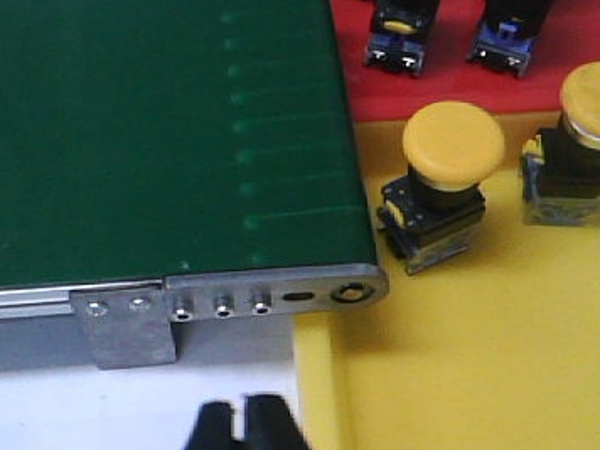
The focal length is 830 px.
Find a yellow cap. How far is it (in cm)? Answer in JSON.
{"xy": [452, 139], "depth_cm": 31.1}
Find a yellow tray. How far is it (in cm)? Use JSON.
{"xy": [550, 420], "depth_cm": 33.4}
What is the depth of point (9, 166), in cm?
31.6
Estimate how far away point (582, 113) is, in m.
0.320
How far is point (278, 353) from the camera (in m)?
0.354
